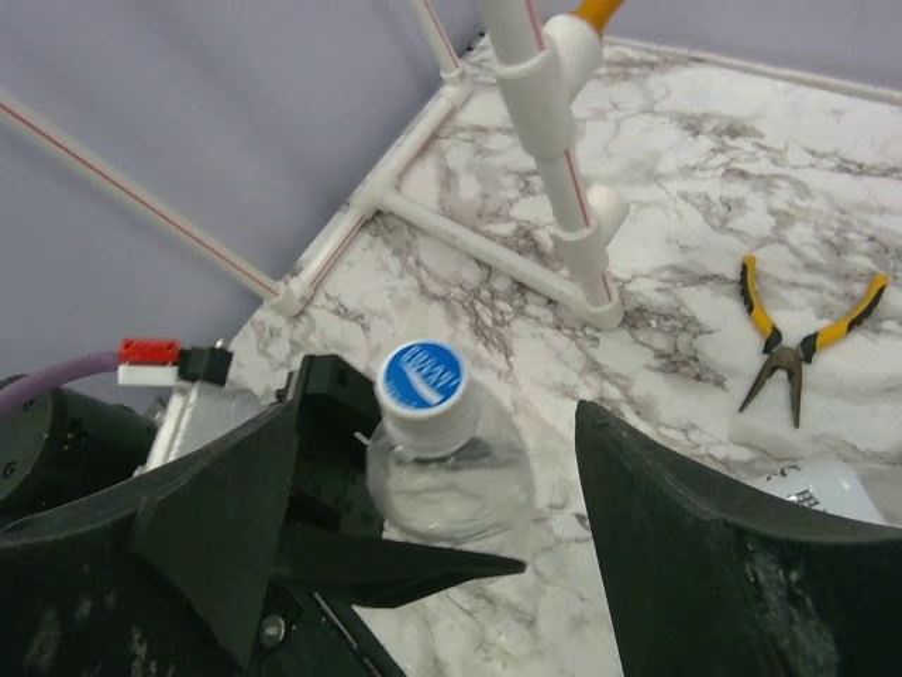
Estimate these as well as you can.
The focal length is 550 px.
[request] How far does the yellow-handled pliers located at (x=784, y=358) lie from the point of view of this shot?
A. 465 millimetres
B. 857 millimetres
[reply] A
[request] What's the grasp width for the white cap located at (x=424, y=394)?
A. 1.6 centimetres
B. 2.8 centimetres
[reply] B
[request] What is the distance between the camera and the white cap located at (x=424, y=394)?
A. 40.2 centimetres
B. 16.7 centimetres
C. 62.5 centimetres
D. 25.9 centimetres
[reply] B
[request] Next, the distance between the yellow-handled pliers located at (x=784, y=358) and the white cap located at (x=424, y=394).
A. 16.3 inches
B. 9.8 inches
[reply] A
